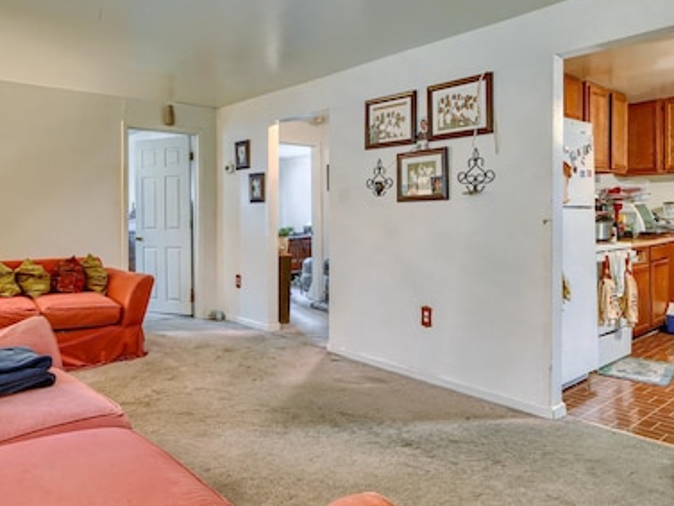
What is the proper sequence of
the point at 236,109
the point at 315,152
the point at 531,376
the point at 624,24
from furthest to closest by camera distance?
the point at 315,152
the point at 236,109
the point at 531,376
the point at 624,24

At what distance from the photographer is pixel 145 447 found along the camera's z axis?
1.49 m

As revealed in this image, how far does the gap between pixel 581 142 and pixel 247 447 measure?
2934mm

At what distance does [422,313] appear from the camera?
365cm

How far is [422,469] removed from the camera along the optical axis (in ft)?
7.86

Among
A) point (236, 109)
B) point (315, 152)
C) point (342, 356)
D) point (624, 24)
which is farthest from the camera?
point (315, 152)

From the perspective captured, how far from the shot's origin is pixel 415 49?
11.7ft

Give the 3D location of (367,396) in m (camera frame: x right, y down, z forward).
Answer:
(0.17, 0.88, 3.33)

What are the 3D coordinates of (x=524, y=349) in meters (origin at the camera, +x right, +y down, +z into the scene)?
(1.06, 0.54, 3.15)

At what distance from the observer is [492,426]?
9.58 ft

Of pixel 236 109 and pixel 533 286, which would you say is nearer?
pixel 533 286

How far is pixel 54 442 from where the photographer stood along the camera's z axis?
4.78 feet

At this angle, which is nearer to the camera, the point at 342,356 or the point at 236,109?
the point at 342,356

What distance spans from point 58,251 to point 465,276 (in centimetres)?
359

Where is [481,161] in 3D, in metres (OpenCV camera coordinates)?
(0.88, -0.57, 3.28)

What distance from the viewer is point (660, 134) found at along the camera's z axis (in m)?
5.32

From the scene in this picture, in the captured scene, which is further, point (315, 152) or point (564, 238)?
point (315, 152)

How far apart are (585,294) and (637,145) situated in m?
2.60

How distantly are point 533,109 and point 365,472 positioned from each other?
2.13 m

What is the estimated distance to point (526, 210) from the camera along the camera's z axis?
3089mm

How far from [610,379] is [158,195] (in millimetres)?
4622

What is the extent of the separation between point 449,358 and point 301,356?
1223mm

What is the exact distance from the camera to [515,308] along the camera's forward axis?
3.17 metres
